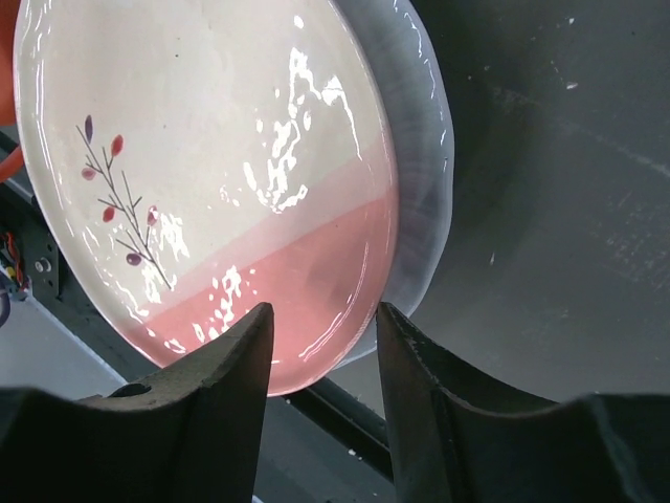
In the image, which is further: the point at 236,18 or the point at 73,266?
the point at 73,266

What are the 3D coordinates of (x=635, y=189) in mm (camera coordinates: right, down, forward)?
(107, -23, 144)

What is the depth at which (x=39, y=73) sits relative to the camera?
0.612ft

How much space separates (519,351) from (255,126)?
0.15m

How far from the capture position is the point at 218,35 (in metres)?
0.17

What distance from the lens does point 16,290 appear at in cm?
40.7

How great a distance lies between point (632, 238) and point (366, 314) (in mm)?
102

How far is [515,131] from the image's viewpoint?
156 millimetres

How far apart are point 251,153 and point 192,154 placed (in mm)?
36

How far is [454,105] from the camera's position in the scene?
16.3cm

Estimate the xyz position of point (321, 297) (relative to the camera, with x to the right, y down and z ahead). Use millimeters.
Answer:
(-5, 18, 172)

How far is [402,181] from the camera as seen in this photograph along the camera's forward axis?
0.470 feet

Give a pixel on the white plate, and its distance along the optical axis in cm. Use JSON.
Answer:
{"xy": [424, 179], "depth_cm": 13.6}

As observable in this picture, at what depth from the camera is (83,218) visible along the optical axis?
8.41 inches

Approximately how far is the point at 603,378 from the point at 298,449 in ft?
0.66

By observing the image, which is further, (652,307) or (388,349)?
(652,307)

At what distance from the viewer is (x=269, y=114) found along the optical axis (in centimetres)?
16.8

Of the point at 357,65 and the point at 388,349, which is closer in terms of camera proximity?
the point at 388,349
